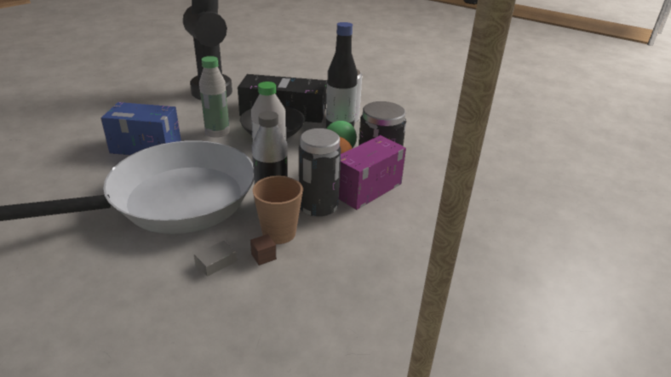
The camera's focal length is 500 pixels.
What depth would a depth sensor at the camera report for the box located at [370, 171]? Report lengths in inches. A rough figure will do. 32
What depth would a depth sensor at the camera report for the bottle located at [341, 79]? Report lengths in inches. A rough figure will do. 38
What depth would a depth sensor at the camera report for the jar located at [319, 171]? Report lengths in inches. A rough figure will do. 30
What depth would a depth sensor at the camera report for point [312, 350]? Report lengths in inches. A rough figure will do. 24
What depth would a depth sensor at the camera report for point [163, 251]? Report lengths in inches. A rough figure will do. 29
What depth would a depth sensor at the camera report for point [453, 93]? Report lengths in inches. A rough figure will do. 50
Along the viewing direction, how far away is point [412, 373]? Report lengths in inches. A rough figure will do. 17
